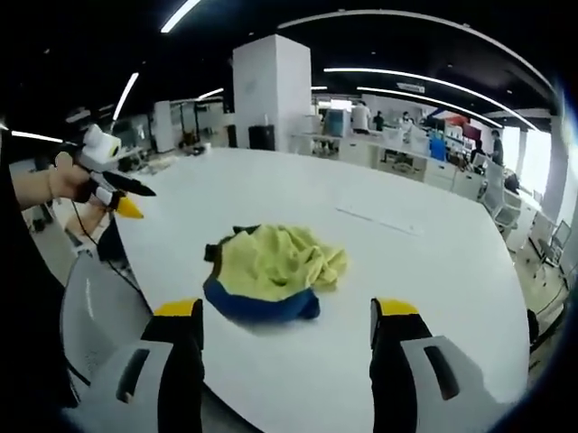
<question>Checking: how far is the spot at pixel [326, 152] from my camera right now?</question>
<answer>172.9in</answer>
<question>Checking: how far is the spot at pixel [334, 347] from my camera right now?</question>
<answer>9.1in</answer>
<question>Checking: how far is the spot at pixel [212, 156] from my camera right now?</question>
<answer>55.3in</answer>
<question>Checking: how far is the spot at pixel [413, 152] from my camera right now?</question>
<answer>72.5in</answer>
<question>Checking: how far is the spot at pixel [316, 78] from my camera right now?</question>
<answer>207.4in</answer>
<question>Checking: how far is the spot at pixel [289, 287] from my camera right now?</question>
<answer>11.7in</answer>
